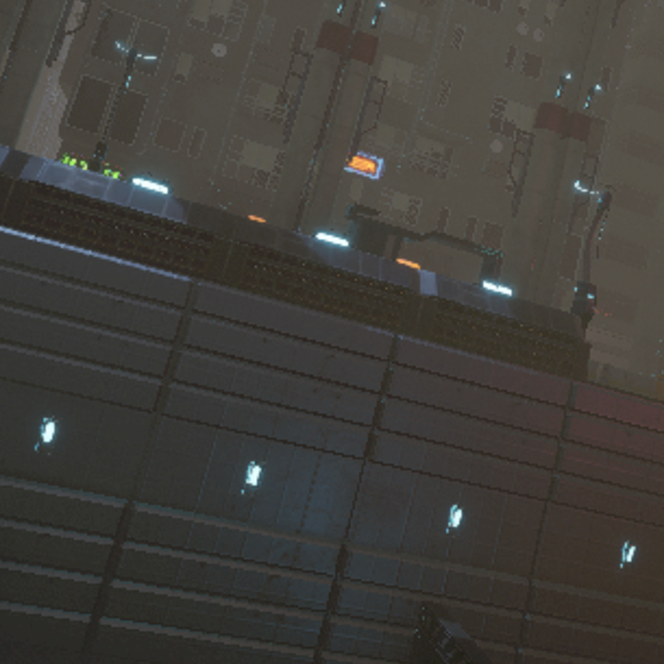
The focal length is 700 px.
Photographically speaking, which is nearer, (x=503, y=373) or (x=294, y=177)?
(x=503, y=373)

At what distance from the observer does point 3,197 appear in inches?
716

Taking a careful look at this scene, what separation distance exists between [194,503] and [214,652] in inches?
148

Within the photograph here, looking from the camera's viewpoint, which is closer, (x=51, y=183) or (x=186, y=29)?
(x=51, y=183)

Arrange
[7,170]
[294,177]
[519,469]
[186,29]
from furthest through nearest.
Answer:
[186,29], [294,177], [519,469], [7,170]

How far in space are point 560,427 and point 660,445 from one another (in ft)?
12.0

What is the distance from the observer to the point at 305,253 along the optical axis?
20.5 metres

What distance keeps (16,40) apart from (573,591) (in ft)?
81.0

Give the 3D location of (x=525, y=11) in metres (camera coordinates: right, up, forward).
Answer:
(9.87, 16.35, 32.97)

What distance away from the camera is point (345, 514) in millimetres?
20922

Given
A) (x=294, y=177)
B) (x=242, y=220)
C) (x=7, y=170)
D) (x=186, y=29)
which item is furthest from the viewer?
(x=186, y=29)

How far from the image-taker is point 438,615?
20.6 metres

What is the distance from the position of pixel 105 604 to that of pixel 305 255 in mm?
10348

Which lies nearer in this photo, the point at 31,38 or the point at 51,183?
the point at 51,183

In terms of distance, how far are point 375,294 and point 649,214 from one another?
24.7 m

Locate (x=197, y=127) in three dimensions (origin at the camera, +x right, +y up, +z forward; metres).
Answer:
(-5.94, 9.11, 29.53)

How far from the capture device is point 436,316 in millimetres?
21714

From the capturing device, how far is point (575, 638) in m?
22.8

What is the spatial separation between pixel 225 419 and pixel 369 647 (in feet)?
24.8

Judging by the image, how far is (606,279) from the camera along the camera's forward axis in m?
37.4

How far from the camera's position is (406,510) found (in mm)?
21374

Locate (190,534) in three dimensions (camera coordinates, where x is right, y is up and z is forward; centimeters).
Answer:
(-372, -508, 1968)

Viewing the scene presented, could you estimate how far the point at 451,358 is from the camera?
21.1 metres
